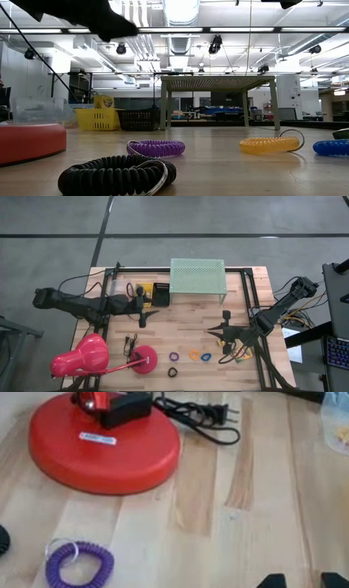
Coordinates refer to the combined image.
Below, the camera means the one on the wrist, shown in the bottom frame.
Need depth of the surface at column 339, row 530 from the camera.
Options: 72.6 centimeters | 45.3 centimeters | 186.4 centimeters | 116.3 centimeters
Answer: 45.3 centimeters
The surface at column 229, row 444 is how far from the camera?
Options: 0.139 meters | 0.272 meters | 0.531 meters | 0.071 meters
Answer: 0.531 meters
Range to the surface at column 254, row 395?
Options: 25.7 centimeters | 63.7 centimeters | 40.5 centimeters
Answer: 63.7 centimeters
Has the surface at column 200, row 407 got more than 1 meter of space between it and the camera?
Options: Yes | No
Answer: No
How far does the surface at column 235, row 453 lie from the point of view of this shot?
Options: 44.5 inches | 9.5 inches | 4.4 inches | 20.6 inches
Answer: 20.6 inches
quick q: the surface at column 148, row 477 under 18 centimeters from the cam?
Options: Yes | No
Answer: No
